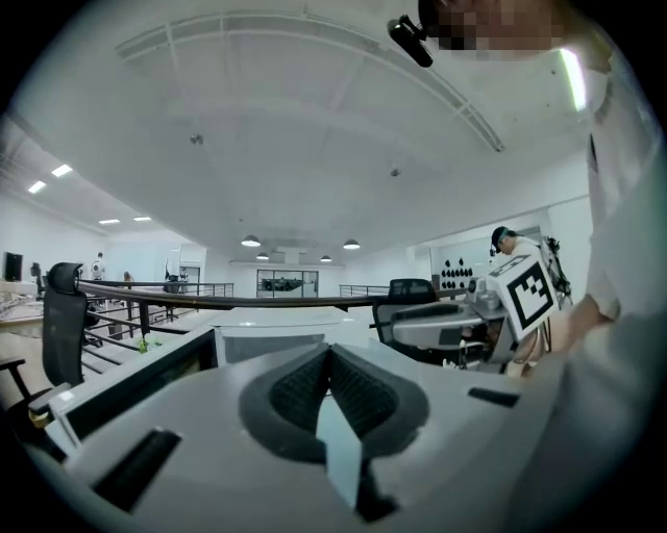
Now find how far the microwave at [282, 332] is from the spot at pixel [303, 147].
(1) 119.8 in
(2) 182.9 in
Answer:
(1)
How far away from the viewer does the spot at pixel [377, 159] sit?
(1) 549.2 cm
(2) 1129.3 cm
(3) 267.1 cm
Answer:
(3)
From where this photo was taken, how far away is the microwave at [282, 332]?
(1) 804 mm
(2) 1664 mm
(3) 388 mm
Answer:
(3)
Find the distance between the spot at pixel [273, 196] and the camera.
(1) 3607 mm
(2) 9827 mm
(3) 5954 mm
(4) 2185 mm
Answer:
(1)
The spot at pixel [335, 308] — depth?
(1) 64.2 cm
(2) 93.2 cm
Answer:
(1)
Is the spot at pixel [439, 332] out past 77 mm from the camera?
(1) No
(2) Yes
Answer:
(2)
